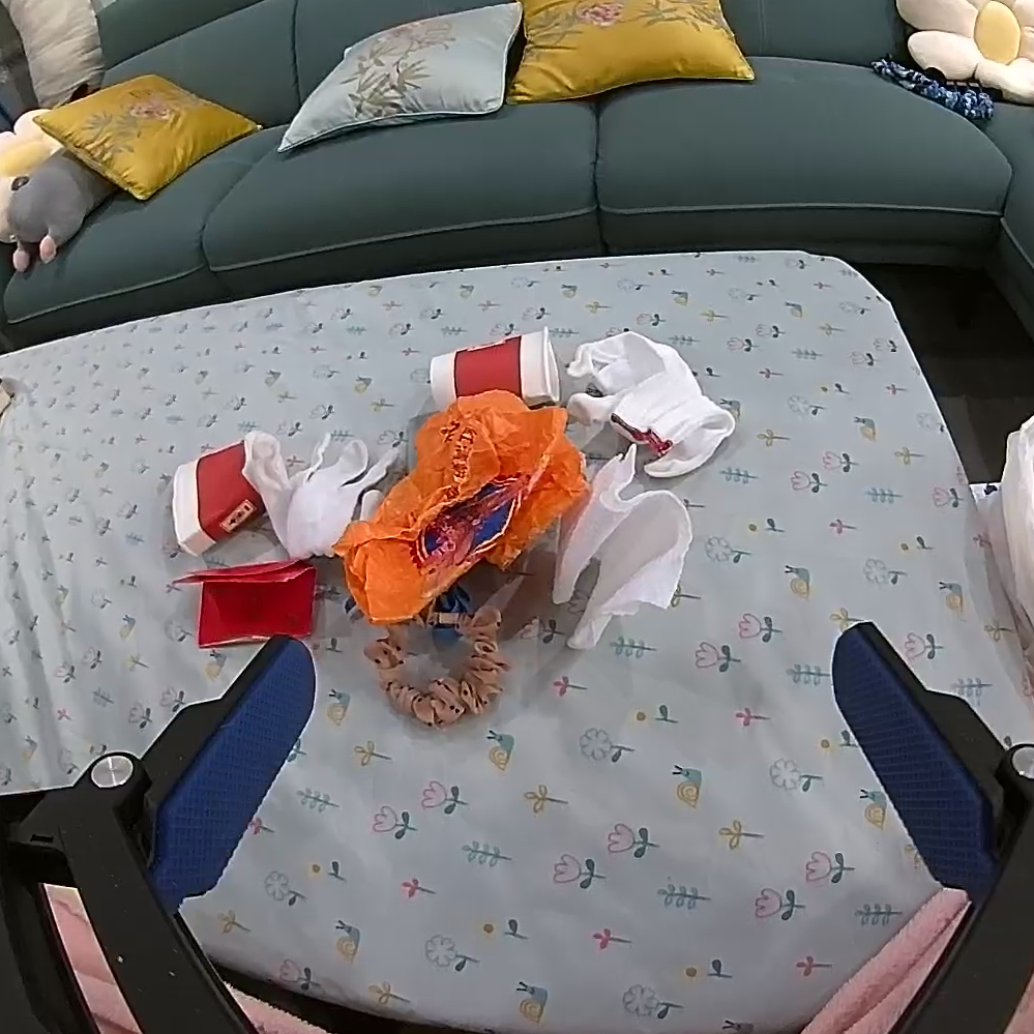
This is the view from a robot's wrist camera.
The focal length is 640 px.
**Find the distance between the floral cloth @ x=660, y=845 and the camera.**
10.1 in

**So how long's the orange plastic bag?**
5.9 in

